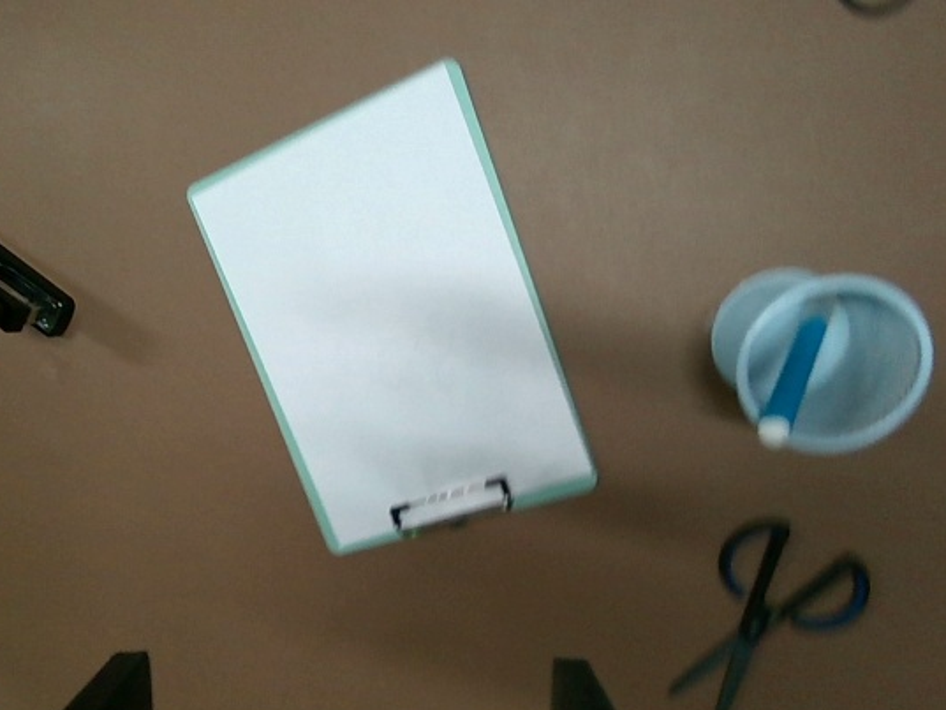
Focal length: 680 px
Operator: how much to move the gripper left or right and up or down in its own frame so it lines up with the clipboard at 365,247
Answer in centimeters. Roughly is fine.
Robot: Left: 1 cm, up: 15 cm
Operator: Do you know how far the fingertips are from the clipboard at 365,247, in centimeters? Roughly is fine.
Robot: Approx. 38 cm
